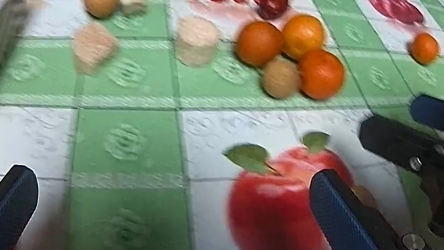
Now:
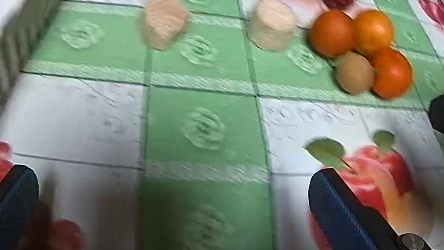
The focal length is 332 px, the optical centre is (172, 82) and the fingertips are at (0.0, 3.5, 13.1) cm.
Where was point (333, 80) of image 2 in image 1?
[260, 87]
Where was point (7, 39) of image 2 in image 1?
out of view
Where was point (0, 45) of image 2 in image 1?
out of view
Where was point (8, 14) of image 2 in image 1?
out of view
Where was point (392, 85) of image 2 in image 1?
[321, 86]
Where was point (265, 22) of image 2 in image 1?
[186, 40]
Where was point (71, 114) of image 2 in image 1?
[11, 136]
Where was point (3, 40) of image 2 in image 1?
out of view
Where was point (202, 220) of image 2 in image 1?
[120, 223]
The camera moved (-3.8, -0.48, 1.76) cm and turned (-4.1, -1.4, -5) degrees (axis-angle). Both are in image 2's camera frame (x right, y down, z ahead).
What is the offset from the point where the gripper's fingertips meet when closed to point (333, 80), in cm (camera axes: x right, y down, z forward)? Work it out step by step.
Match in image 1: (260, 87)
Lens distortion: too large to triangulate
Depth by eye ≈ 18.9 cm
Right of the camera ≈ 10.0 cm
Down from the camera ≈ -0.1 cm
From the fingertips = (right, down, depth) − fingertips = (10.0, -0.1, 18.9) − (0.0, 3.5, 13.1) = (10.0, -3.6, 5.8) cm
Would the fingertips close on that exact spot? no
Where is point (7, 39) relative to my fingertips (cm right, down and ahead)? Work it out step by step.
Match in image 1: out of view, so can't triangulate
Depth by eye ≈ 13.0 cm
Right of the camera ≈ -7.2 cm
Down from the camera ≈ -1.8 cm
From the fingertips = (right, down, depth) − fingertips = (-7.2, -1.8, 13.0) − (0.0, 3.5, 13.1) = (-7.2, -5.3, -0.1) cm
Would the fingertips close on that exact spot? no
